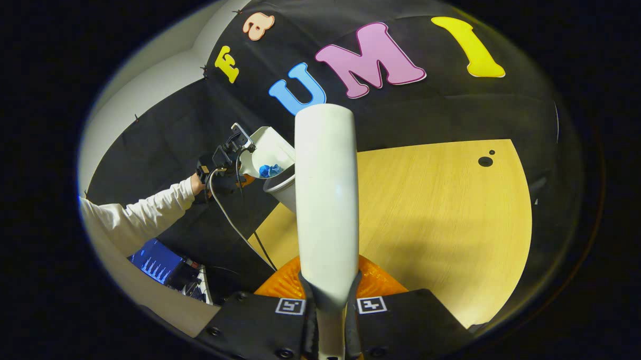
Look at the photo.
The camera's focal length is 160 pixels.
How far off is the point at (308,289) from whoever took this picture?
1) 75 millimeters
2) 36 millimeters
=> 1
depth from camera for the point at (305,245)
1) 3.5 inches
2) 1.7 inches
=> 1
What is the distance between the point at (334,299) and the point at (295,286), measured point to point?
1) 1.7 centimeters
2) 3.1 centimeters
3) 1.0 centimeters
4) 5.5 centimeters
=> 2
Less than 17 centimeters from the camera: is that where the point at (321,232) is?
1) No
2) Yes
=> 2
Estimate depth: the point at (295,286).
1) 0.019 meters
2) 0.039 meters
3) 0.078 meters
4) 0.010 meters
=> 3
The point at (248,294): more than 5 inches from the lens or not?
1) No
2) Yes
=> 1
